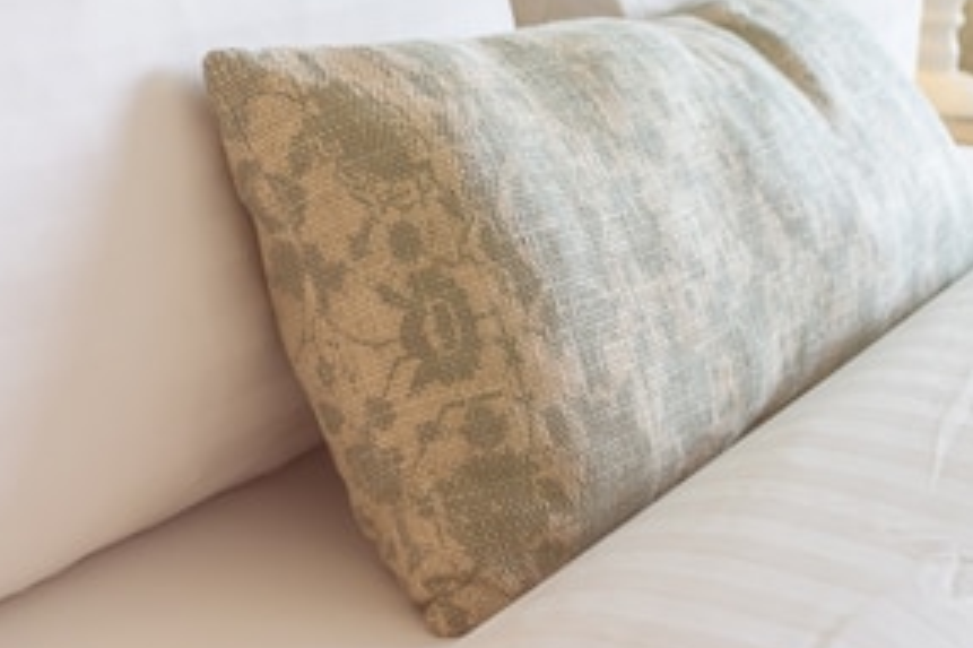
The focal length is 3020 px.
I'd like the distance from the camera to the green and beige patterned pillow at 578,259. I need it in feet. Round it. Don't use digits.

Six feet.

I'd like the distance from the camera to point 113,167. I need it in feet. Round it. Don't use digits.

Six feet.

I'd like the distance from the camera to point 344,575. I need it in feet. Round it. Don't use digits.

Seven feet.

I'd like the distance from the camera to point 201,337. I need it in feet. Round it. Don't use digits.

Six feet.

I'd like the distance from the camera to point 5,25. I need it in feet. Round it. Don't use digits.

Six feet.

